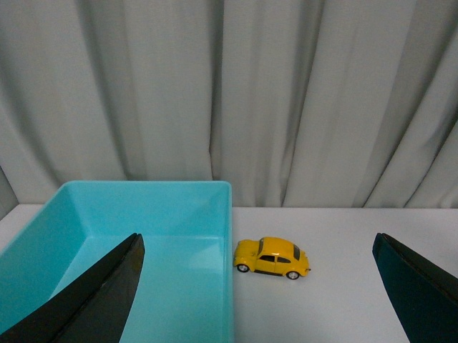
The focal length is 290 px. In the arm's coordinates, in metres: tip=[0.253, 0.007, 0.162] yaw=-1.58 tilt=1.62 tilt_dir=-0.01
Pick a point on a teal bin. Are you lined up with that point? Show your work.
Teal bin: pixel (182, 218)
Going straight down, the gripper lands: below the picture
Error right in the picture ≈ -0.077 m
Error up in the picture ≈ 0.283 m
Picture right, in the arm's axes = (cos(yaw), sin(yaw)) = (cos(-1.58), sin(-1.58)) = (-0.009, -1.000)
Picture up, in the arm's axes = (-sin(yaw), cos(yaw)) = (1.000, -0.009)
Move = error right * picture right + error up * picture up = -0.077 * (-0.009, -1.000) + 0.283 * (1.000, -0.009) = (0.284, 0.074) m
Target = tip + move = (0.253, 0.007) + (0.284, 0.074) = (0.537, 0.081) m
Distance to move = sqrt(0.284^2 + 0.074^2) = 0.293 m
Lined up (within 0.02 m)? 0.293 >= 0.02, so no
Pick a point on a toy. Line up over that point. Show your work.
Toy: pixel (269, 255)
Going straight down, the gripper lands: below the picture
Error right in the picture ≈ 0.051 m
Error up in the picture ≈ 0.212 m
Picture right, in the arm's axes = (cos(yaw), sin(yaw)) = (cos(-1.58), sin(-1.58)) = (-0.009, -1.000)
Picture up, in the arm's axes = (-sin(yaw), cos(yaw)) = (1.000, -0.009)
Move = error right * picture right + error up * picture up = 0.051 * (-0.009, -1.000) + 0.212 * (1.000, -0.009) = (0.212, -0.053) m
Target = tip + move = (0.253, 0.007) + (0.212, -0.053) = (0.465, -0.046) m
Distance to move = sqrt(0.212^2 + (-0.053)^2) = 0.219 m
Already lined up (within 0.02 m)? 0.219 >= 0.02, so no
